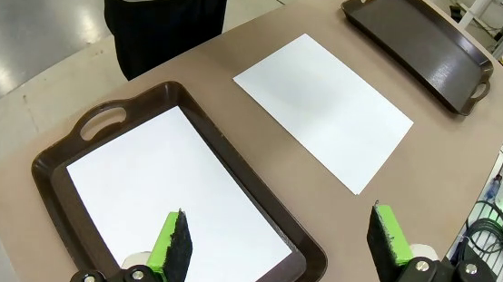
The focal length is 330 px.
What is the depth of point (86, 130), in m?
0.469
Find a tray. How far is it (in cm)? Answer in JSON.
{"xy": [395, 18], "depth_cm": 78.6}
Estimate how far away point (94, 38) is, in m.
1.706
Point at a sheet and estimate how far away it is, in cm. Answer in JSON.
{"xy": [342, 121], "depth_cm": 58.6}
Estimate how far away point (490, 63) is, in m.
0.745
